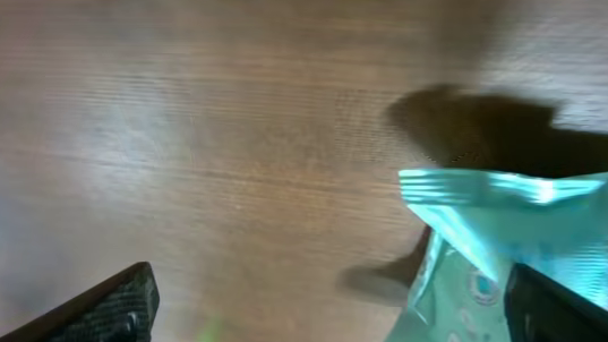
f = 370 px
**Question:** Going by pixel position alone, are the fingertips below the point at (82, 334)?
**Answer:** No.

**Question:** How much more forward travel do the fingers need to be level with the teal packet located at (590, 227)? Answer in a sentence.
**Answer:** The along-axis distance from the fingertips to the teal packet located at (590, 227) works out to 1.4 cm.

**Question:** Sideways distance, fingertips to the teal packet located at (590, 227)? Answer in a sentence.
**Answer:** Relative to the jaws, the side-to-side position of the teal packet located at (590, 227) is 7.4 cm right.

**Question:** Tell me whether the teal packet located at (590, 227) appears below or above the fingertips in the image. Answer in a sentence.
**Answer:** In the image, the teal packet located at (590, 227) is above the fingertips.

